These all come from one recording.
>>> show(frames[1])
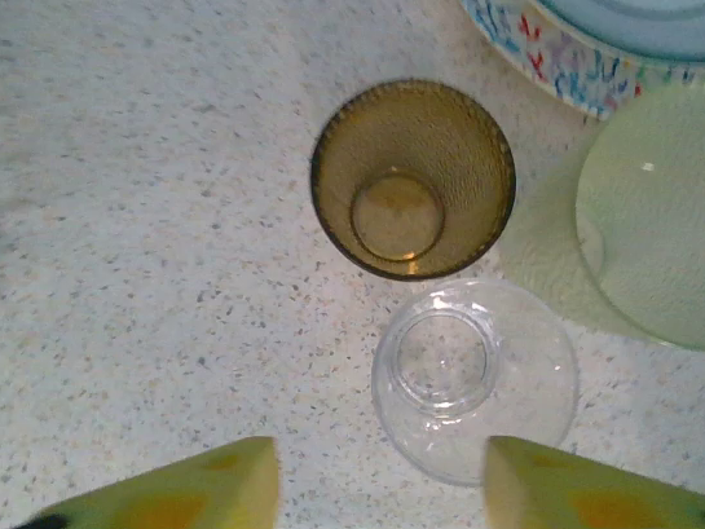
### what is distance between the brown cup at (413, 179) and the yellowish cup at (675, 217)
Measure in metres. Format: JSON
{"result_m": 0.129}

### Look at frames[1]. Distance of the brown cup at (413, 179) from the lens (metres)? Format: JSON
{"result_m": 0.256}

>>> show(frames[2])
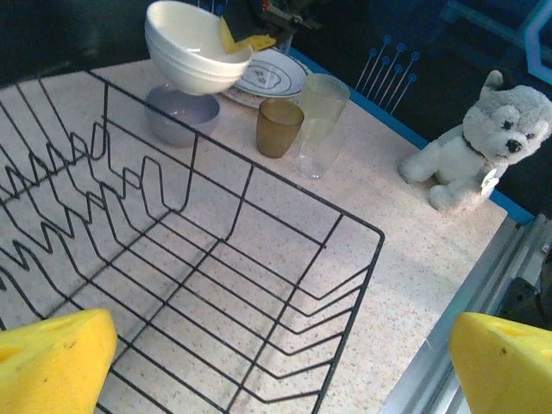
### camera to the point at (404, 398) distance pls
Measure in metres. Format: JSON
{"result_m": 0.366}

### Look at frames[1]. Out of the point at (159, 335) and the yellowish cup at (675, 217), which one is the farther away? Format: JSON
{"result": "point at (159, 335)"}

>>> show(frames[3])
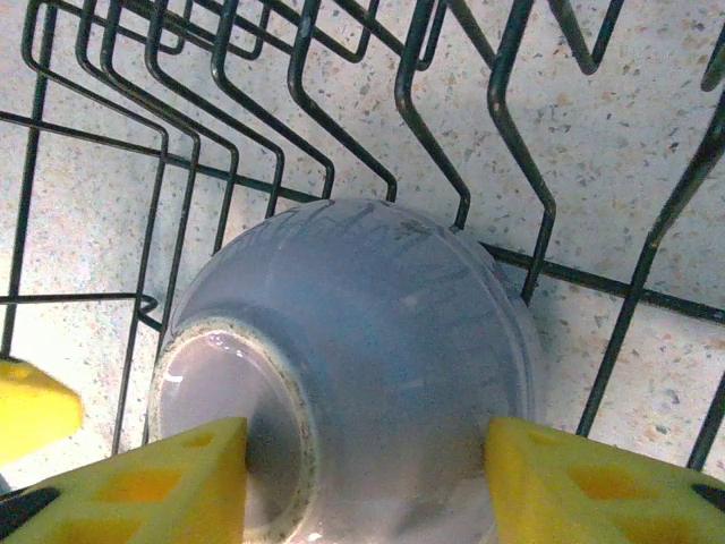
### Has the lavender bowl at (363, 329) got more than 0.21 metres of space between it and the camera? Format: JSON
{"result": false}

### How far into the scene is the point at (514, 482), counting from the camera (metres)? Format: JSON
{"result_m": 0.077}

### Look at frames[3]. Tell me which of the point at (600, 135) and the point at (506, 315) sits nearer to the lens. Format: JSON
{"result": "point at (506, 315)"}

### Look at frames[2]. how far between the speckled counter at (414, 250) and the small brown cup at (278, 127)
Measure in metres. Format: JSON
{"result_m": 0.281}

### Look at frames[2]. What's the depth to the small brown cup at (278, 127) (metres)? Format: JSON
{"result_m": 0.511}

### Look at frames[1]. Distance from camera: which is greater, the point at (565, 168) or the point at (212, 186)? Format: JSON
{"result": "point at (212, 186)"}

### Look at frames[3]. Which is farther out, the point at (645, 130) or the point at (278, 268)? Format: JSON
{"result": "point at (645, 130)"}

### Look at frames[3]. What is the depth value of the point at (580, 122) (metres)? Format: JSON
{"result_m": 0.142}

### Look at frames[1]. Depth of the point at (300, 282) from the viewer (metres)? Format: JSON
{"result_m": 0.256}

